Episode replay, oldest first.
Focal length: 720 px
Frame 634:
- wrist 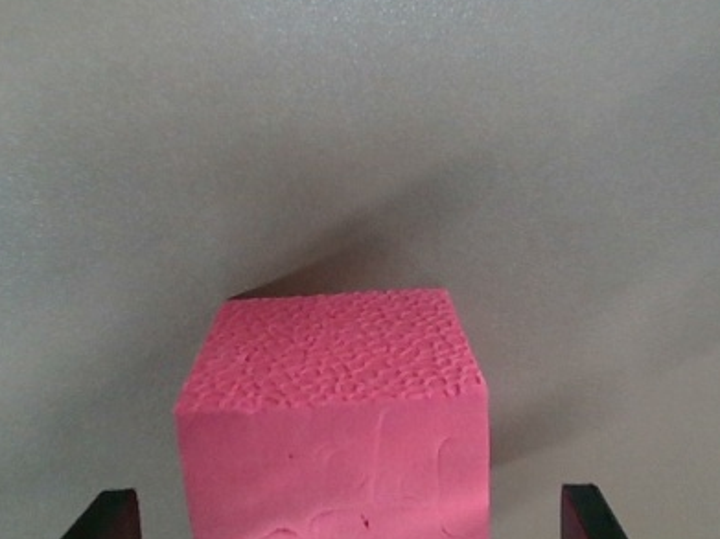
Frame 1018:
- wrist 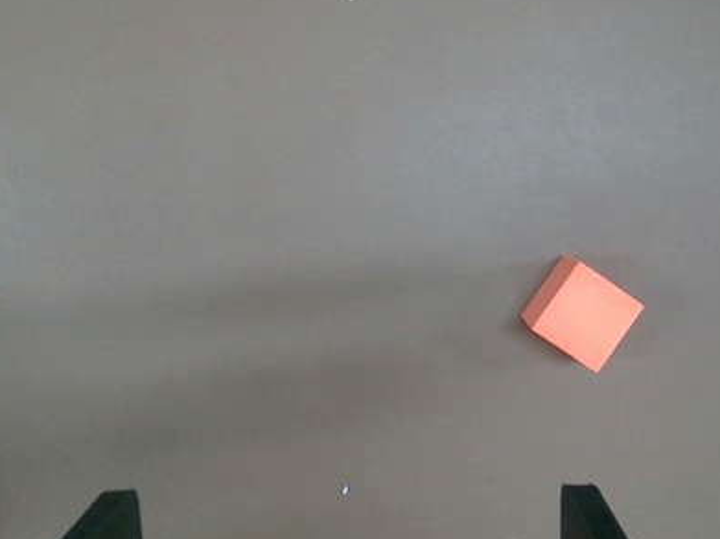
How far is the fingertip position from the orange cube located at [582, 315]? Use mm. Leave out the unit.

388

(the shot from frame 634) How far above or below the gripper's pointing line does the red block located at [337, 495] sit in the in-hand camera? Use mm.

up by 12

